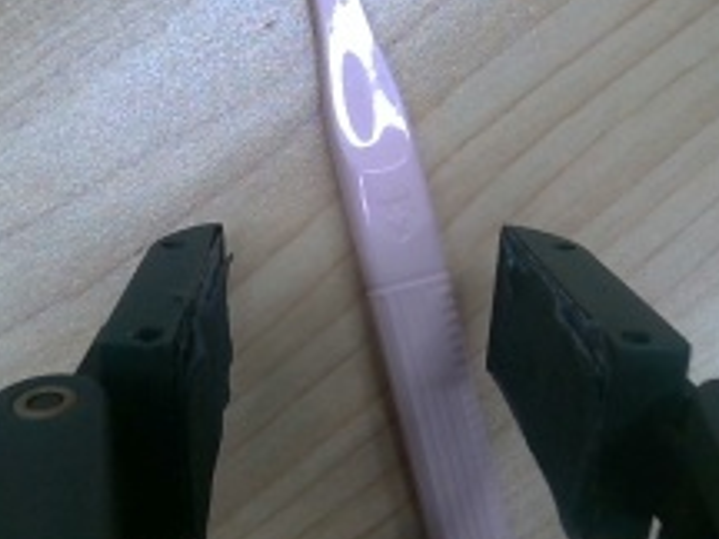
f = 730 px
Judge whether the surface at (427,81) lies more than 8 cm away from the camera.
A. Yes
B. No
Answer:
A
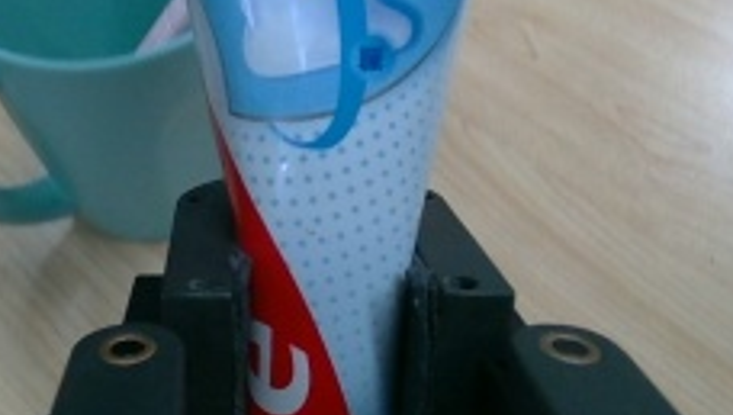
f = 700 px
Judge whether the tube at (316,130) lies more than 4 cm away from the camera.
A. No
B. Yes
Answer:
B
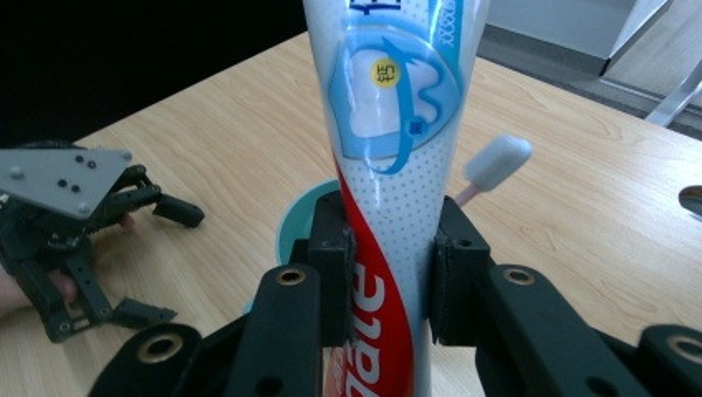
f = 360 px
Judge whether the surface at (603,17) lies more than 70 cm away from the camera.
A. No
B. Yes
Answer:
B
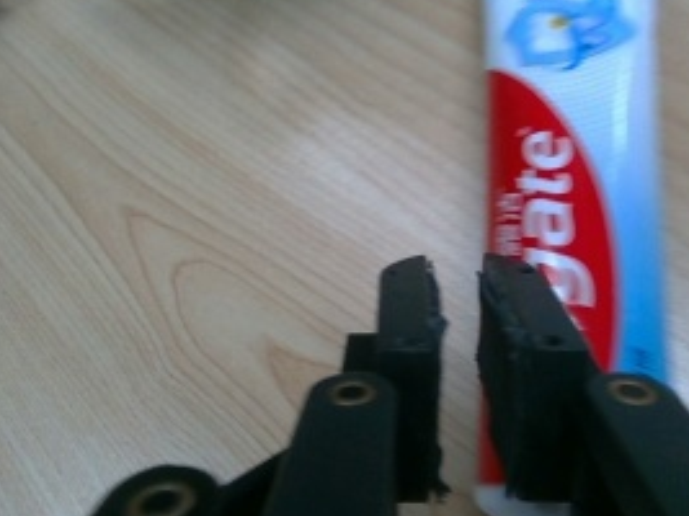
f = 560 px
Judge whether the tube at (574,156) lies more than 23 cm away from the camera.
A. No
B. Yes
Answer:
A
